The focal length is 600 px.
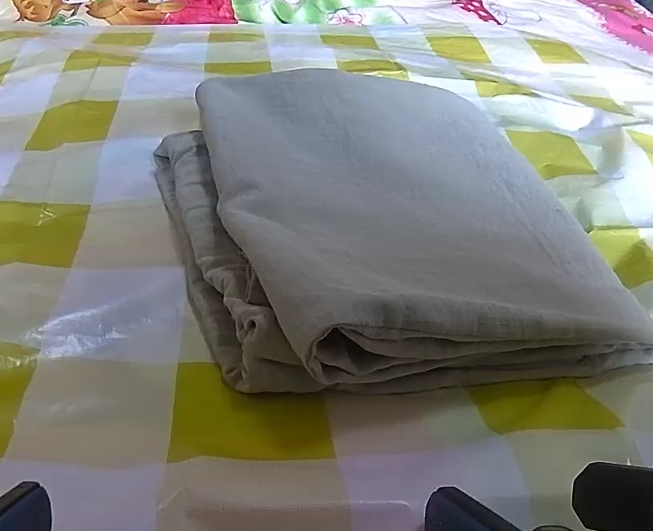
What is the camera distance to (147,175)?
31.5cm

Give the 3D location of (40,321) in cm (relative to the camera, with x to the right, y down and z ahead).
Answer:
(-11.8, 2.1, 22.6)

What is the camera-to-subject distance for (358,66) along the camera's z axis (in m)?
0.487

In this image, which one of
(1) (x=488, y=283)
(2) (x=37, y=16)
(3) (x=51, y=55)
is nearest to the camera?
(1) (x=488, y=283)

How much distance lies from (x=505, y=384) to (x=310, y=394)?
0.250 feet

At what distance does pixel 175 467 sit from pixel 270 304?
0.061 m

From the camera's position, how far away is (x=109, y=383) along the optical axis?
0.205m

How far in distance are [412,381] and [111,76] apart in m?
0.325

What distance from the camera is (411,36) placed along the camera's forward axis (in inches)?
23.52

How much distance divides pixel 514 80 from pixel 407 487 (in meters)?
0.457

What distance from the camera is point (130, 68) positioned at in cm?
41.7

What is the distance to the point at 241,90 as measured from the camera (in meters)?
0.308

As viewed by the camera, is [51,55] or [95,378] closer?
[95,378]

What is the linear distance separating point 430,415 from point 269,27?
0.501 m

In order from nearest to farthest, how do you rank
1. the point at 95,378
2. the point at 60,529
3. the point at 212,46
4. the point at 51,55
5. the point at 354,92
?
the point at 60,529
the point at 95,378
the point at 354,92
the point at 51,55
the point at 212,46

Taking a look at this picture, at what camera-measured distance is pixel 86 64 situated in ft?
1.392

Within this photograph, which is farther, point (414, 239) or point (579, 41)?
point (579, 41)

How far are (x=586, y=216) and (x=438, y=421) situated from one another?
21.5cm

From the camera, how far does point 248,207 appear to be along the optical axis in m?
0.245

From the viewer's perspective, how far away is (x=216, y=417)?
7.81 inches

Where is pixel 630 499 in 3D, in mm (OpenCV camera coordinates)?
(84, 58, 136)

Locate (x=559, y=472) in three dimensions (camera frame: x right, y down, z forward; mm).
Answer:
(79, 64, 177)

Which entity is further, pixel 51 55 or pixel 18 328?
pixel 51 55
